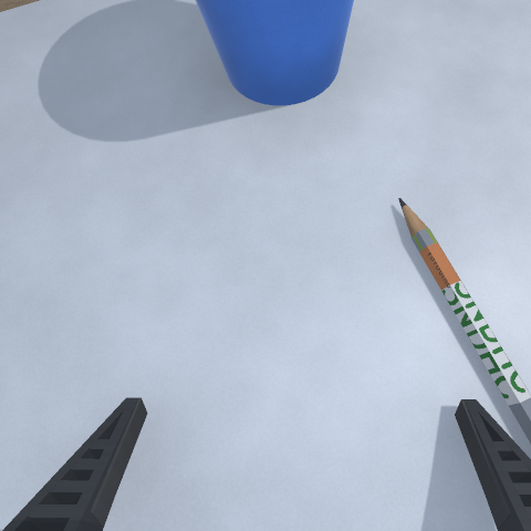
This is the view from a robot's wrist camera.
claw tip to the pencil distance (inches)	2.7
claw tip to pixel (458, 137) distance (inches)	5.3
claw tip to pixel (94, 24) distance (inches)	9.0
claw tip to pixel (59, 143) distance (inches)	6.4
